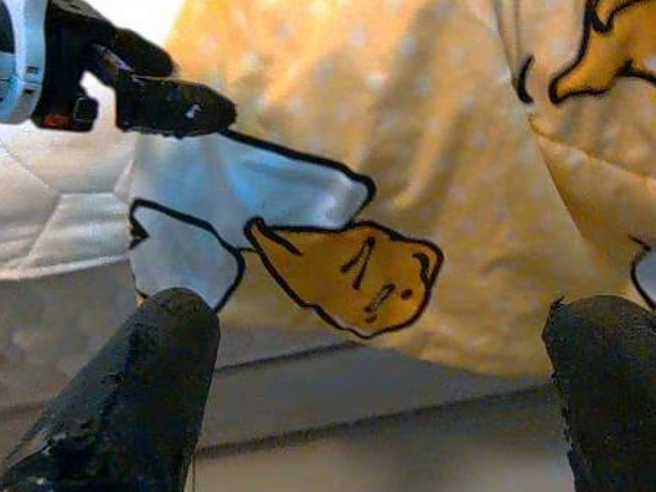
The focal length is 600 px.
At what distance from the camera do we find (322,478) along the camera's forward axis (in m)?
0.805

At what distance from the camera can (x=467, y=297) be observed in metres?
0.441

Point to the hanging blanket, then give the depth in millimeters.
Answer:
[348, 266], 426 millimeters

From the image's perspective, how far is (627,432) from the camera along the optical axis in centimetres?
7.6

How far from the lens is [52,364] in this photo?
0.579m

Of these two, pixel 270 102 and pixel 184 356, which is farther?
pixel 270 102

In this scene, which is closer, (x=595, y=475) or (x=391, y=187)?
(x=595, y=475)

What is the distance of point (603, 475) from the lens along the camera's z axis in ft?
0.270

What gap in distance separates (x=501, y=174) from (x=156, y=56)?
0.707 feet

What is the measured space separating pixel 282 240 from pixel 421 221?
9.5 cm

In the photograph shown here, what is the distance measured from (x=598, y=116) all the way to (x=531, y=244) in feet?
0.296

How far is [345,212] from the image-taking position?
0.389m

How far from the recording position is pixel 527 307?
0.443 m

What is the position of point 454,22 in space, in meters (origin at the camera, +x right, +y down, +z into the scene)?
(0.068, -0.121, 0.324)

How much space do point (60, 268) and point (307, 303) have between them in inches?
7.30

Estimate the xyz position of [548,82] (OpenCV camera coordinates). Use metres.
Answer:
(0.130, -0.096, 0.352)

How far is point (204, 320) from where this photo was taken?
98mm
